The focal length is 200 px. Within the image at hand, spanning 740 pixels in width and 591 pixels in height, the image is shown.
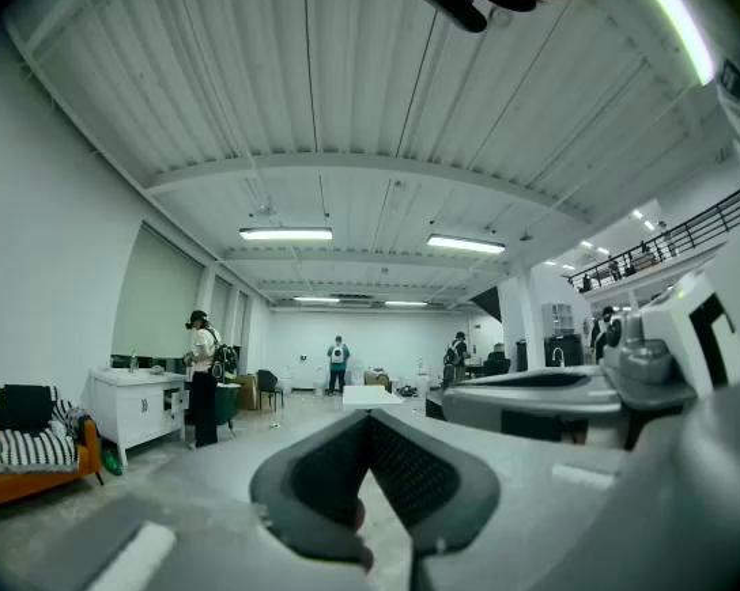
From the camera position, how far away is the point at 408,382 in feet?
16.649

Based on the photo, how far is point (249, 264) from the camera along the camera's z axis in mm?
3573

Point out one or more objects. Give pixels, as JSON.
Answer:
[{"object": "white cabinet", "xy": [140, 409]}]

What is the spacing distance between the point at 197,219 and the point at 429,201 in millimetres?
2957

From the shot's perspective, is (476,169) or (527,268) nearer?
(476,169)

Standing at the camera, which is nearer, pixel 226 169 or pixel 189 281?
pixel 226 169

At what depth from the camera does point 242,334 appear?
4.163 meters

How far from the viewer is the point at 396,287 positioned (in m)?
4.761

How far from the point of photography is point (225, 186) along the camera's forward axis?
1.778m

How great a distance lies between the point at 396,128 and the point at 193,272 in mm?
3406

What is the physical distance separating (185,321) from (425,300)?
4865 mm

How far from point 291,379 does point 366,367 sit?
197.4 centimetres

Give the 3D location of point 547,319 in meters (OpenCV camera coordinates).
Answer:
(3.590, 0.459, 3.416)

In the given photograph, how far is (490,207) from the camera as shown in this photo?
7.053ft

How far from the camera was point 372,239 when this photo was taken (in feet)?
9.798

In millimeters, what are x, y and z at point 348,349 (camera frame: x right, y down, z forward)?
(-527, 1376, 5044)

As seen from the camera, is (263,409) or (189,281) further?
(263,409)

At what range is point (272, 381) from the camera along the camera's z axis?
10.449ft
